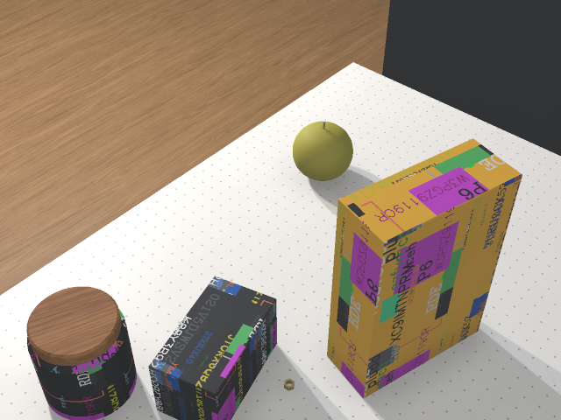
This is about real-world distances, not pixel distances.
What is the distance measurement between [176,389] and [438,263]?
0.845ft

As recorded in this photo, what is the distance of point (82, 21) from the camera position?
2.581 m

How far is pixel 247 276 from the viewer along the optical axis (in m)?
0.857

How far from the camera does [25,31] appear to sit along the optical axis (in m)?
2.534

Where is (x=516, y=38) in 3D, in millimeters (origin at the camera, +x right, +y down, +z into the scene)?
(334, -244, 1086)

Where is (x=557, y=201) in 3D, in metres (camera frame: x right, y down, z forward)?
(0.343, -0.010, 0.948)

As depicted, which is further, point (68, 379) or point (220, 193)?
point (220, 193)

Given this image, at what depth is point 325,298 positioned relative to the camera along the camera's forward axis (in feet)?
2.733

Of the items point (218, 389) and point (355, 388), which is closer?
point (218, 389)

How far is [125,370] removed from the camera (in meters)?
0.710

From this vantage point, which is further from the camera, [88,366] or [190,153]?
[190,153]

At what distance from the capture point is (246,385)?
736 millimetres

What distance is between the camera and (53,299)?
0.699 m

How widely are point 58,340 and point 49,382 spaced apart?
0.045 metres

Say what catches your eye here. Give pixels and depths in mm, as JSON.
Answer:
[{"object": "box", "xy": [215, 353], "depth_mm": 692}]

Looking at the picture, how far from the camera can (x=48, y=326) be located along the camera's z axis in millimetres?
676

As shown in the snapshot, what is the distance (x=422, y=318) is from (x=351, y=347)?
0.234 feet

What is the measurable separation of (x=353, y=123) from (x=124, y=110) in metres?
1.280
